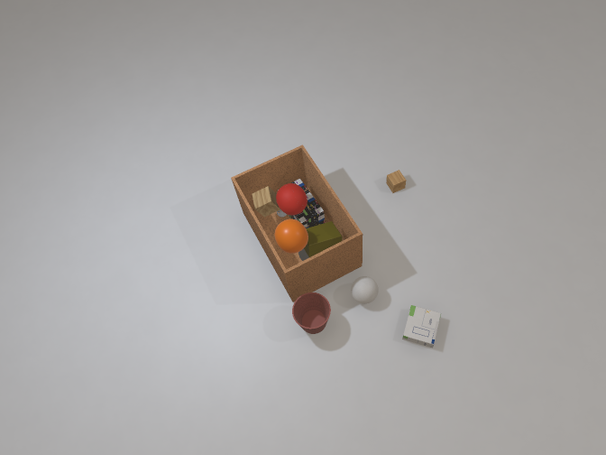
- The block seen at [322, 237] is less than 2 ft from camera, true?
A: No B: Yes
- A
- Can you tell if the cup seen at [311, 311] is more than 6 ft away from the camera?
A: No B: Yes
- A
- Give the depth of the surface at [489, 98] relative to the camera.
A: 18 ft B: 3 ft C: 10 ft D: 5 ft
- D
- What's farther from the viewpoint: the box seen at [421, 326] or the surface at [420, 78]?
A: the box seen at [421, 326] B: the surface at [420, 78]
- B
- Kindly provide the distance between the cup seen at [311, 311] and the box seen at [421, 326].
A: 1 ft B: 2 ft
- A
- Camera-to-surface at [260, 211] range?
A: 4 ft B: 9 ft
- A
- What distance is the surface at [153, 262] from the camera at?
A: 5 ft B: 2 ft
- A
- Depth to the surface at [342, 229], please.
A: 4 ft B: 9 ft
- A
